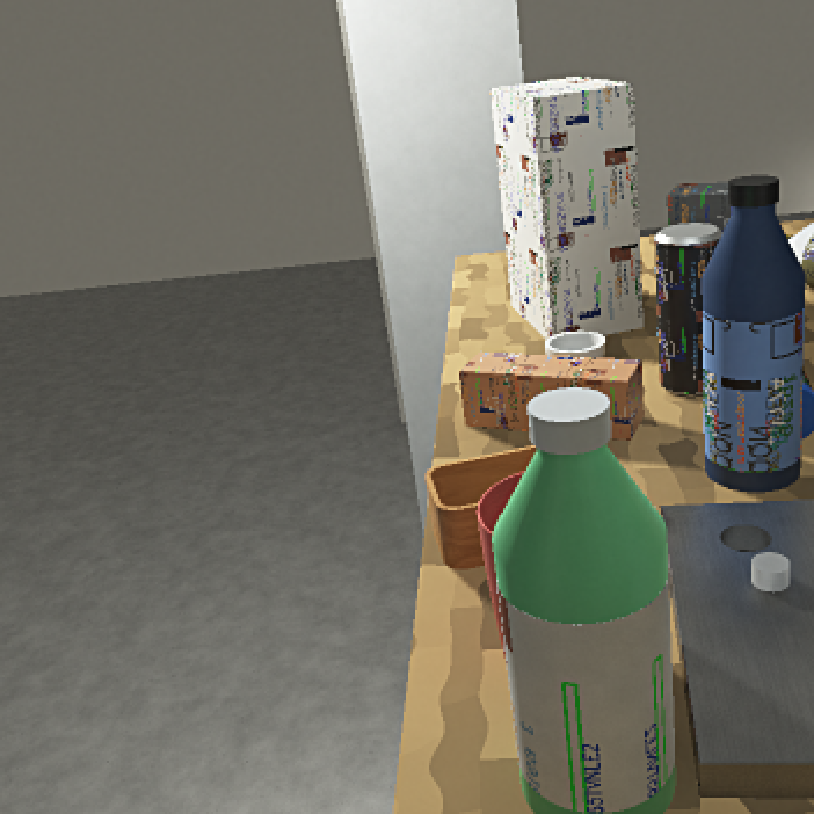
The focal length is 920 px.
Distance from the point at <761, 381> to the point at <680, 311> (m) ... 0.158
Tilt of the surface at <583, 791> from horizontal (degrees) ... 90
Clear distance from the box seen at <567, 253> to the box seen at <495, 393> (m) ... 0.140
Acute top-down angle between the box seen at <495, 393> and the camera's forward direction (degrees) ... 59
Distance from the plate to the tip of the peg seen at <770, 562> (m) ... 0.012
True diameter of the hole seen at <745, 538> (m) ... 0.028
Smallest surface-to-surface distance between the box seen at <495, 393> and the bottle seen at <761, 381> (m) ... 0.064
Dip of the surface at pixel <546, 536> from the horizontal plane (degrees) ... 60
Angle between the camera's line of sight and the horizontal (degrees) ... 24
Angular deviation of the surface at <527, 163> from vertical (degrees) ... 0
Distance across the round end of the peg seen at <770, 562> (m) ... 0.019
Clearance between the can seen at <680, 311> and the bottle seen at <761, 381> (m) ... 0.091
